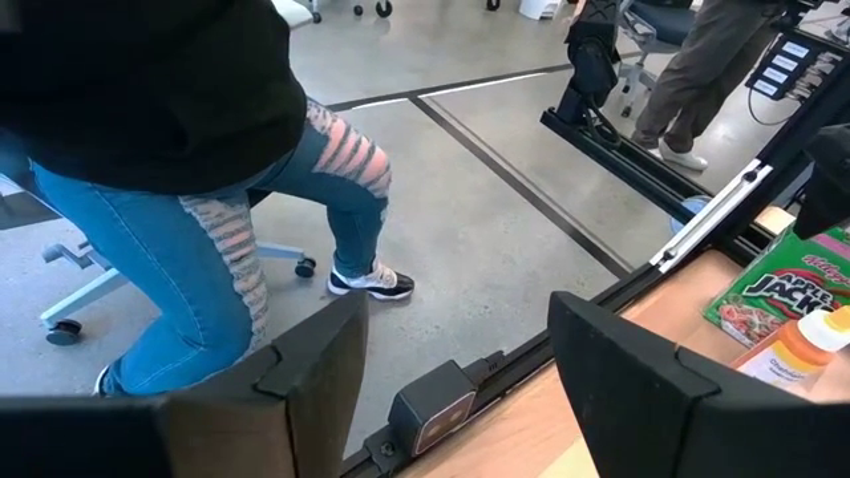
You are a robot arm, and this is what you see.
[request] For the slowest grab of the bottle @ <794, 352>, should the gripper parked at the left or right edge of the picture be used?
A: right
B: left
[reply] B
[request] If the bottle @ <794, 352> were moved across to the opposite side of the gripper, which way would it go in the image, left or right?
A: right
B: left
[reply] B
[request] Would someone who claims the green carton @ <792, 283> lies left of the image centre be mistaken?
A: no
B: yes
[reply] B
